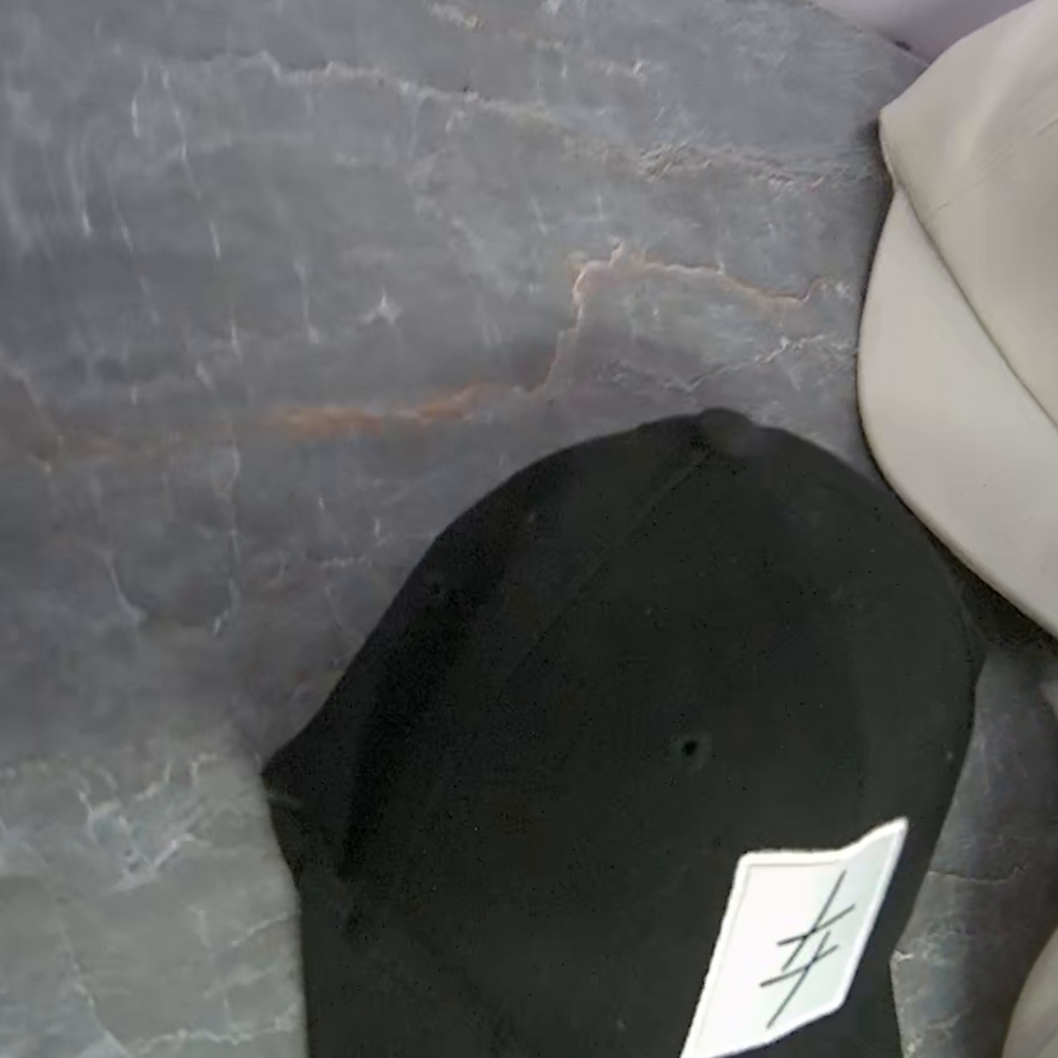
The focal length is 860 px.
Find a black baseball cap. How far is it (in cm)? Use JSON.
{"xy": [593, 790], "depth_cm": 15.8}
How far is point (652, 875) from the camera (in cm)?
16.3
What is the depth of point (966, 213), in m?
0.305
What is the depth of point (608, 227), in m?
0.256
